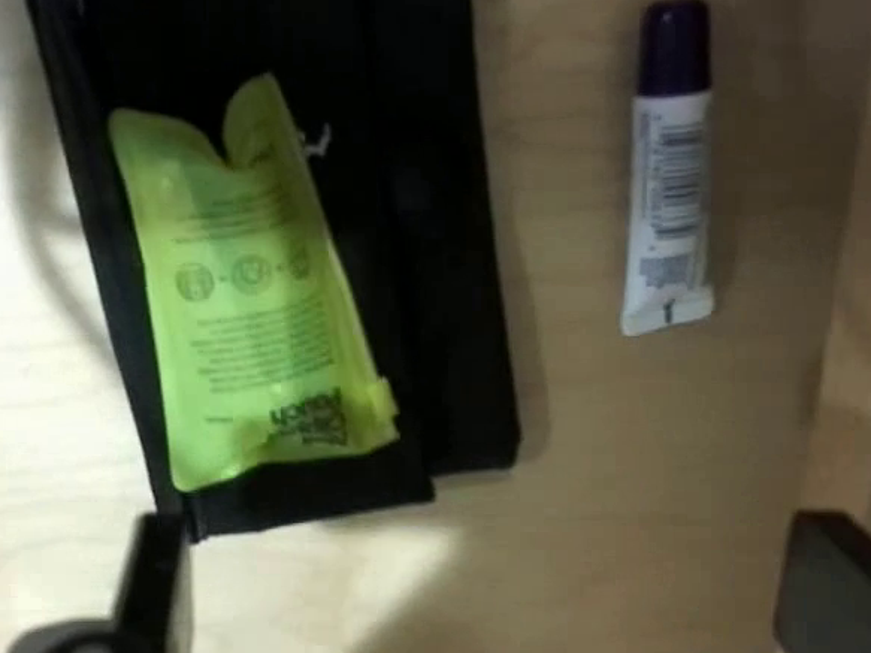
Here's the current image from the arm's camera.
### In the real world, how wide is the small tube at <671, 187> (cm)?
Approx. 1.9cm.

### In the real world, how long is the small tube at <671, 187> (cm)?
Approx. 8.3cm.

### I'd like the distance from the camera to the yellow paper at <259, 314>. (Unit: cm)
Approx. 26.6cm.

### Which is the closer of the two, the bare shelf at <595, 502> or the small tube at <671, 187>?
The small tube.

